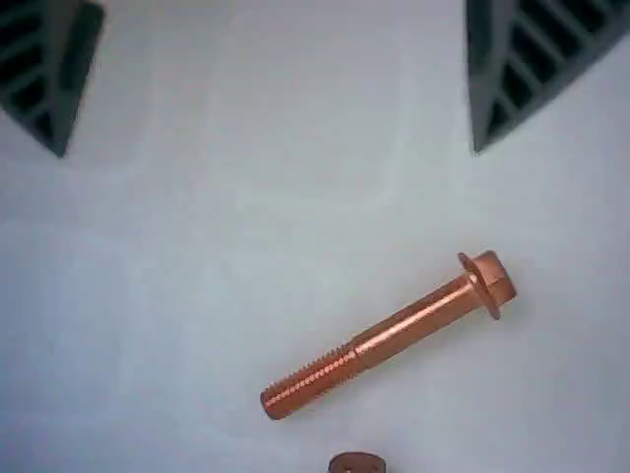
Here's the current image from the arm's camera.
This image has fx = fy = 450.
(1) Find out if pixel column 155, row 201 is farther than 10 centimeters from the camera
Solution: yes
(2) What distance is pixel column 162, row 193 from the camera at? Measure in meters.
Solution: roughly 0.261 meters
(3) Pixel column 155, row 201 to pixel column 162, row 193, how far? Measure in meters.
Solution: roughly 0.006 meters
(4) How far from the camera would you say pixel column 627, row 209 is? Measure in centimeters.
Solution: roughly 25.9 centimeters
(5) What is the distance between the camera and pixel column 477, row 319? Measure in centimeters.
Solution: roughly 26.1 centimeters
